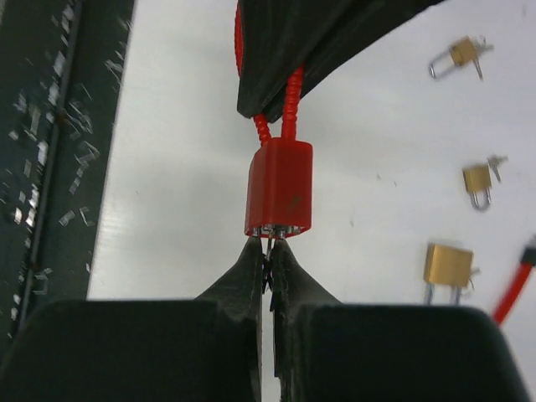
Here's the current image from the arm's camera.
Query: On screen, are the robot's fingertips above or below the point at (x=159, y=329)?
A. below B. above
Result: B
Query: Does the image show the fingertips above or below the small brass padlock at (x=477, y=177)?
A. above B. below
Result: B
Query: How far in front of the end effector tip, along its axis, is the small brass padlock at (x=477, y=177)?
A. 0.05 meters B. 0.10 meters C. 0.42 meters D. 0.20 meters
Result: D
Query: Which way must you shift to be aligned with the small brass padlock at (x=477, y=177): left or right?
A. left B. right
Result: B
